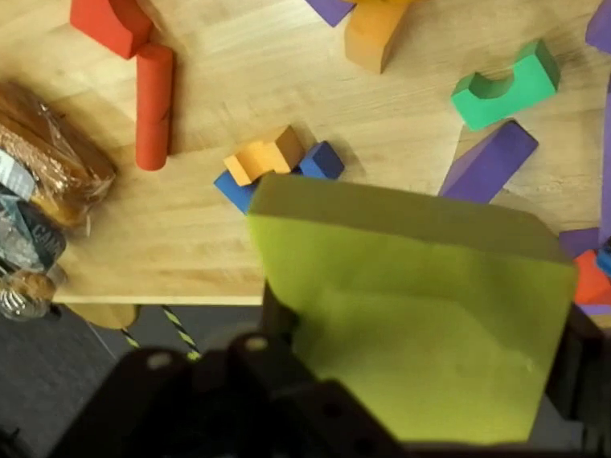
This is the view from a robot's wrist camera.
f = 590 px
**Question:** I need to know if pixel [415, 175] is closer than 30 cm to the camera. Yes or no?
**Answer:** No

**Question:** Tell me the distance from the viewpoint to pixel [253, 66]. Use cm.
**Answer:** 60.1 cm

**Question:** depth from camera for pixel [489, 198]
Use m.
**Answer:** 0.521 m

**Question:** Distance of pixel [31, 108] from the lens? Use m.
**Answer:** 0.746 m

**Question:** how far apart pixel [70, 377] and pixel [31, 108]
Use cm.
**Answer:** 386.4 cm

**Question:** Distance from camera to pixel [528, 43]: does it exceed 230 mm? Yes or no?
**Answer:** Yes

